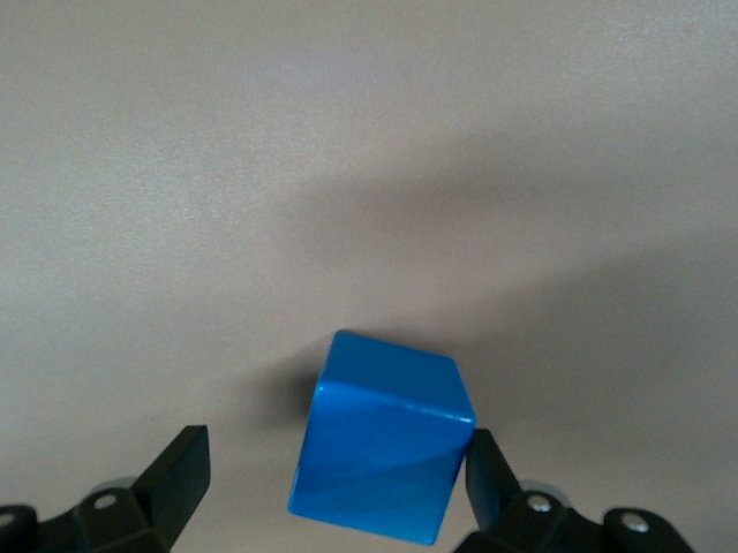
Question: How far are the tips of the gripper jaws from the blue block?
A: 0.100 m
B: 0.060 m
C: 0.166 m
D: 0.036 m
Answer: D

